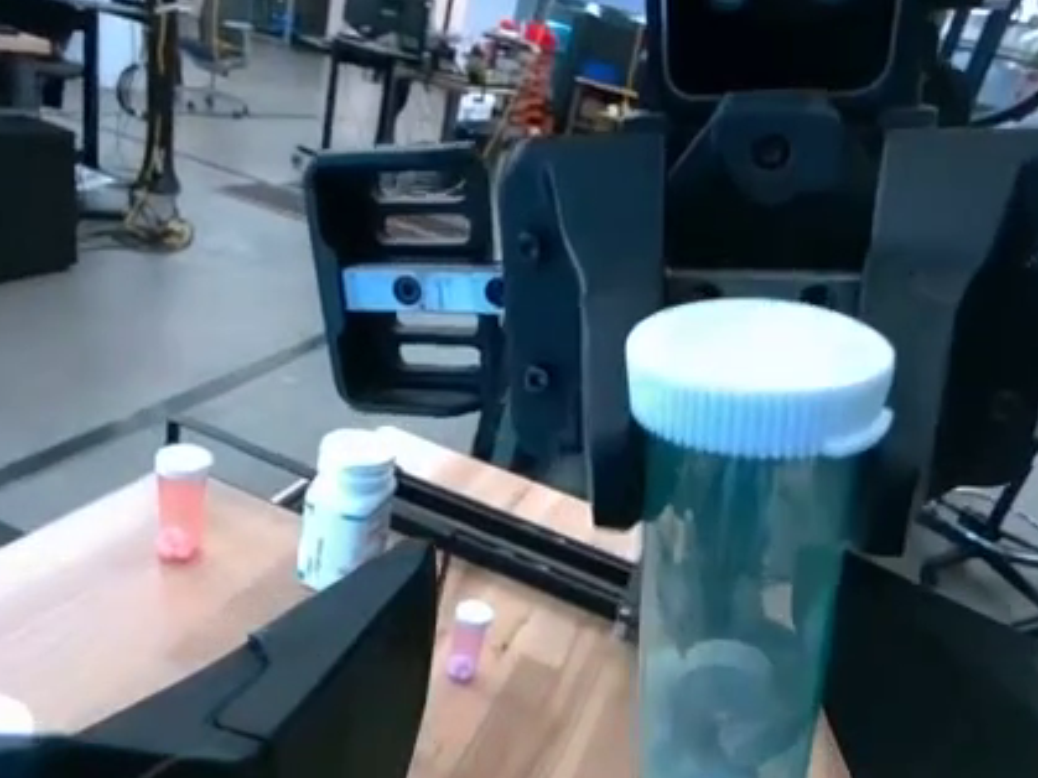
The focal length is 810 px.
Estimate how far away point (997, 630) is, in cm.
7.8
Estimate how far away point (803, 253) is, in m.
0.15
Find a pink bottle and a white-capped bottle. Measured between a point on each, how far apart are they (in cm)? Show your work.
Pink bottle: pixel (184, 462), depth ≈ 42.0 cm
White-capped bottle: pixel (348, 501), depth ≈ 42.0 cm
Offset across the image ≈ 8.9 cm
Depth offset = 42.0 - 42.0 = 0.0 cm
Distance = √(offset across the image² + depth offset²) = √(8.9² + 0.0²) = 8.9 cm
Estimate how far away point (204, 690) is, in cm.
6.5
